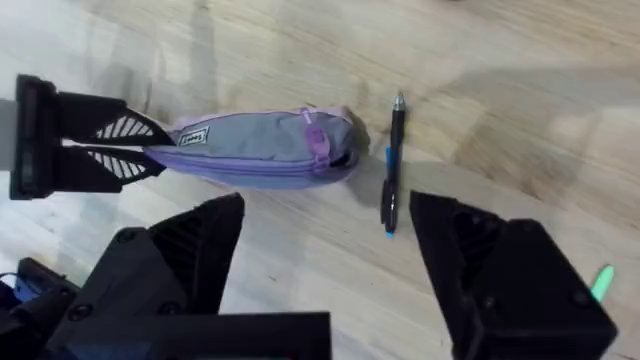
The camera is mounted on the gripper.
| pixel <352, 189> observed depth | 39.6 cm |
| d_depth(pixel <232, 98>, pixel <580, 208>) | 8.5 cm |
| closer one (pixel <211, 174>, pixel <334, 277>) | pixel <211, 174> |
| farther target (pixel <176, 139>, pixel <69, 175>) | pixel <176, 139> |
